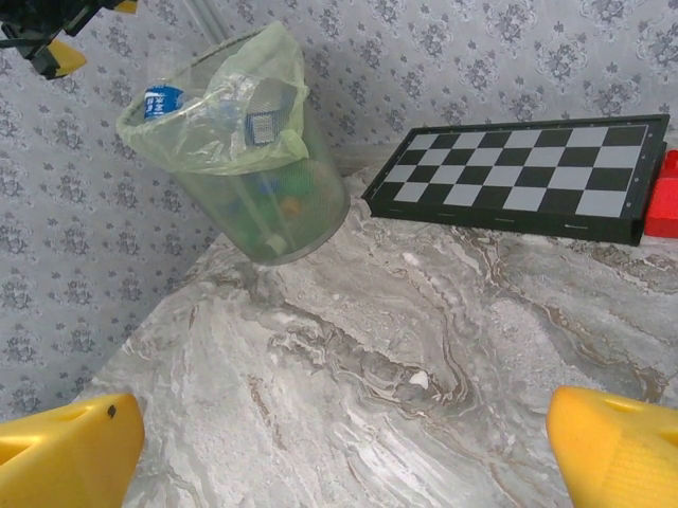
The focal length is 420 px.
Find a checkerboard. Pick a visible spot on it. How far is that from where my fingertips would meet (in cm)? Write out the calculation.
Where the fingertips would meet: pixel (345, 410), depth ≈ 9.3 cm
Checkerboard: pixel (566, 179), depth ≈ 48.5 cm
Ahead = object depth − fingertip depth = 48.5 − 9.3 = 39.2 cm
Right of the fingertips ≈ 26.5 cm
Down from the fingertips ≈ -12.4 cm
Total distance = √(ahead² + right² + down²) = √(39.2² + 26.5² + (-12.4)²) = 48.9 cm
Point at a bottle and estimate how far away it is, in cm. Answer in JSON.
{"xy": [167, 58], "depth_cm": 76.7}
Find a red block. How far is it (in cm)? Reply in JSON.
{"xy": [660, 221], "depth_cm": 41.4}
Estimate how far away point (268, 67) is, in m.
0.480
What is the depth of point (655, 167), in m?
0.447
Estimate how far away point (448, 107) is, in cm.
70.0
